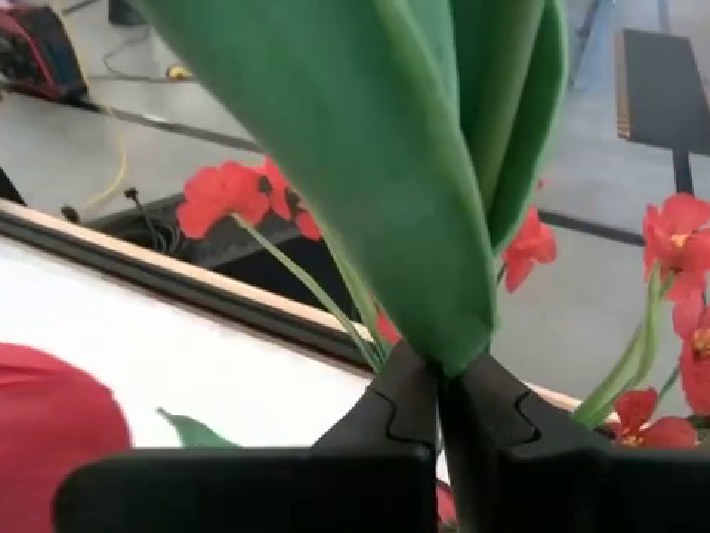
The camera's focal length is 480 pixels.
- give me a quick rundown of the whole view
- A black gripper is pinching the base of some broad green leaves, with red flowers on green stems around it. Below is a white tabletop with a dark and tan edge, and a large red shape sits at the lower left. The background is a grey floor with cables and some equipment.
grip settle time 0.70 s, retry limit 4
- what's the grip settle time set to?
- 0.70 s
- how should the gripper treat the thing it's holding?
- Use a light, steady grip near the base so the leaves don't get creased or torn.
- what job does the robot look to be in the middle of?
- It seems to be handling artificial-looking flowers, perhaps arranging or moving them.
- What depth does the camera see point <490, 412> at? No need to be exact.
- About 3 in.
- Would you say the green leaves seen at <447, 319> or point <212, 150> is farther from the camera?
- Point <212, 150>.
